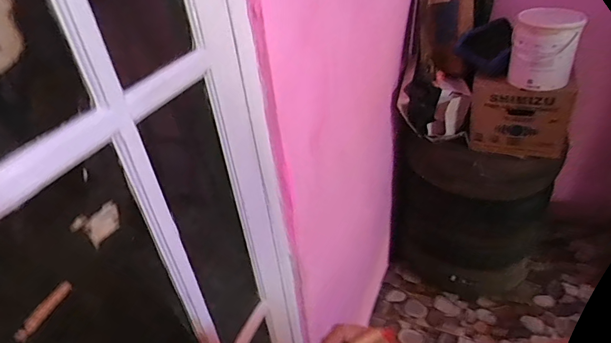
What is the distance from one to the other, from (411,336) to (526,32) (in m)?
1.210

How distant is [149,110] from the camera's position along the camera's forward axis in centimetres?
40.6

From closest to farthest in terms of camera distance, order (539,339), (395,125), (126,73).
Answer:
(126,73) → (395,125) → (539,339)

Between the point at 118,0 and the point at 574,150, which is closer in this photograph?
the point at 118,0

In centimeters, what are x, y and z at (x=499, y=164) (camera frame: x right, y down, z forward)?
(68.2, -2.3, 141.6)

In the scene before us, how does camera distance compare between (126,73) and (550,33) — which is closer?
(126,73)

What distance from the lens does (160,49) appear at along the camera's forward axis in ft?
2.006

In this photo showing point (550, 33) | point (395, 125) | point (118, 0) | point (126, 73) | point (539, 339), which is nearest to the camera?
point (118, 0)

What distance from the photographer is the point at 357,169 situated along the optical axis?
1.581 m

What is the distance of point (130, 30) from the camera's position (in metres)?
0.596

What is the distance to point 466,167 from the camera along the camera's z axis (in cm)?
146.9

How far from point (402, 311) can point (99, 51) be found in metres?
1.672

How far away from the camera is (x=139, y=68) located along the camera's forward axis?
24.93 inches

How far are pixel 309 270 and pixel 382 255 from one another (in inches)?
13.21

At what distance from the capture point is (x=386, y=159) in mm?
1554

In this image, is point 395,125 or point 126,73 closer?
point 126,73

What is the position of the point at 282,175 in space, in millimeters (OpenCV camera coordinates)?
(-41, 7, 708)

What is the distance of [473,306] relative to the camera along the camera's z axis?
68.23 inches

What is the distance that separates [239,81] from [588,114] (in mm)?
1299

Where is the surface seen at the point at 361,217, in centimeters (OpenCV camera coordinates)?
(23.3, 18.9, 167.0)

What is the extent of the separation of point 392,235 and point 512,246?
1.729 ft

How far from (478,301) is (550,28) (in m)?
1.136

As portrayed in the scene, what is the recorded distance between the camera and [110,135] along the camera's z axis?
0.376 meters
